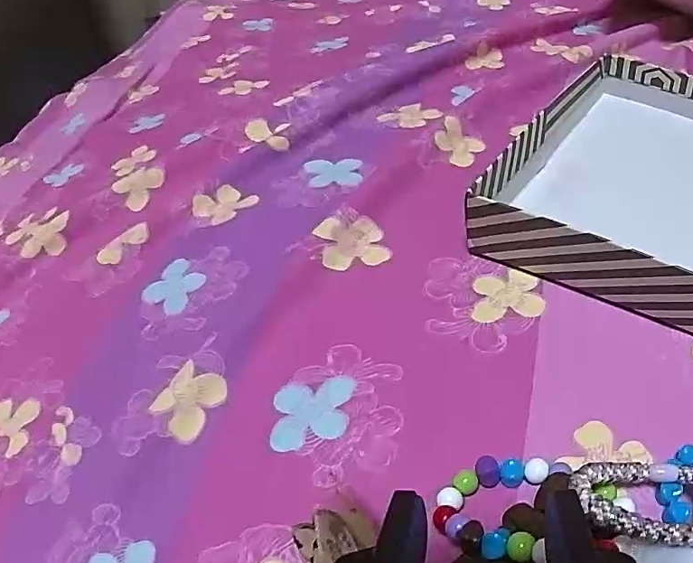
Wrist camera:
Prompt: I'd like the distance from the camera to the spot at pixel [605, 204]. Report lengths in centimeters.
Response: 29 centimeters

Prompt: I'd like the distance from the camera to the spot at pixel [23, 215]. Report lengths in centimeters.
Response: 43 centimeters

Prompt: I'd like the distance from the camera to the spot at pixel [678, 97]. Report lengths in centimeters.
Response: 35 centimeters

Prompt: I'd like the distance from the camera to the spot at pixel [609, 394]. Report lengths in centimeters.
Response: 21 centimeters

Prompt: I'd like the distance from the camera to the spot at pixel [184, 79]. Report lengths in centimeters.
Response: 56 centimeters

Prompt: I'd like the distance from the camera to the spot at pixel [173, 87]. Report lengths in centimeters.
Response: 55 centimeters

